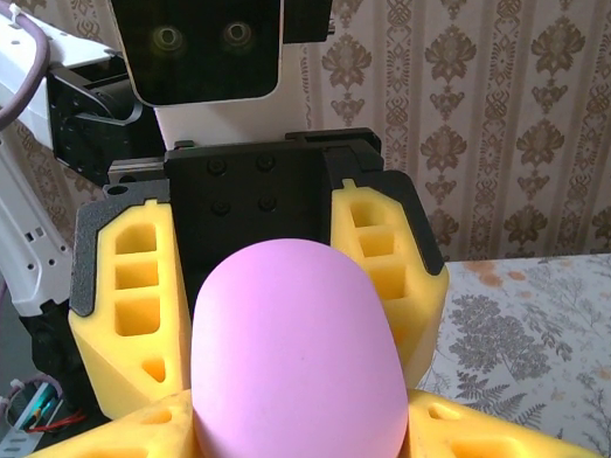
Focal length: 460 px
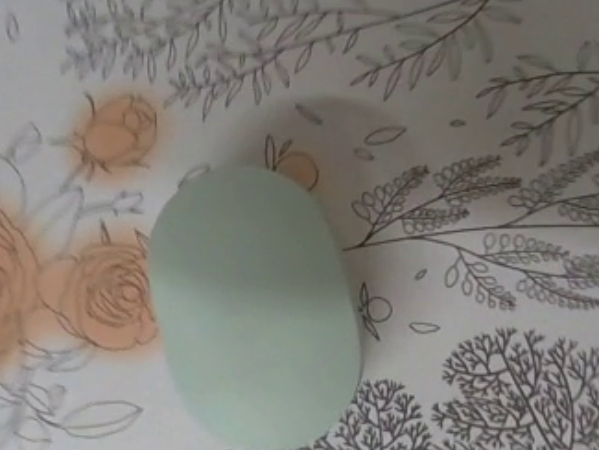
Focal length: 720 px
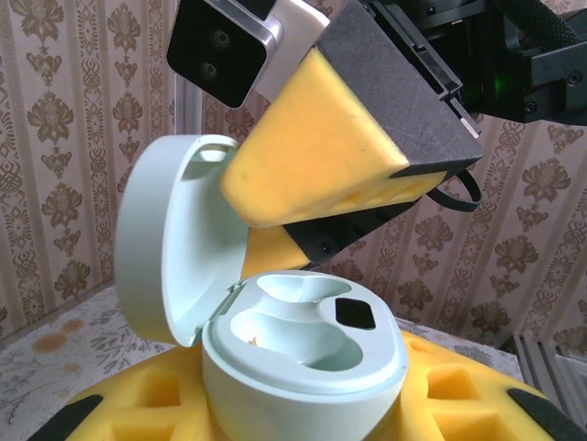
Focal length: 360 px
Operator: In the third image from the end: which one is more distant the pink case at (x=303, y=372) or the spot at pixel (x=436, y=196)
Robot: The spot at pixel (x=436, y=196)
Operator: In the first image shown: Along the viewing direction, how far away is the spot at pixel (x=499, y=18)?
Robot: 0.613 meters
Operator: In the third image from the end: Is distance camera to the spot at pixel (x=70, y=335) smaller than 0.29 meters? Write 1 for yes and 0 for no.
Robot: 0
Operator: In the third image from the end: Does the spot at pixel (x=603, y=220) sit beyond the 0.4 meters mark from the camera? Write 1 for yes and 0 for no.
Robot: 1
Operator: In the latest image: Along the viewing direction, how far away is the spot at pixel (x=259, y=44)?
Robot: 0.148 meters
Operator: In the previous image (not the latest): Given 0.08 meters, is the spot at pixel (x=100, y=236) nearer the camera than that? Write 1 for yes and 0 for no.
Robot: 0
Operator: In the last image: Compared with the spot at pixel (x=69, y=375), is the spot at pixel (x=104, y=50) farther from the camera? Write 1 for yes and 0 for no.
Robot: 1
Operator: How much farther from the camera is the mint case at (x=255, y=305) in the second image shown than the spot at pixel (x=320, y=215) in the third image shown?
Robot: 0.052 meters
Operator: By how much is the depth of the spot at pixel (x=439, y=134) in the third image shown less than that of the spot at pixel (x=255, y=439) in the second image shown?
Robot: 0.054 meters
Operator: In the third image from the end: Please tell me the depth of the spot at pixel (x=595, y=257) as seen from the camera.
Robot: 0.683 meters
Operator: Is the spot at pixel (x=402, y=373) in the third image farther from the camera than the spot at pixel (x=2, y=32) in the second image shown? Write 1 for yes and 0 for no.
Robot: 0
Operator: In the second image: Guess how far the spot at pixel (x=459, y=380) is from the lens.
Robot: 0.164 meters
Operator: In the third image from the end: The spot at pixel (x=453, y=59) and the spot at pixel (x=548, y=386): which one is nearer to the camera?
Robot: The spot at pixel (x=548, y=386)
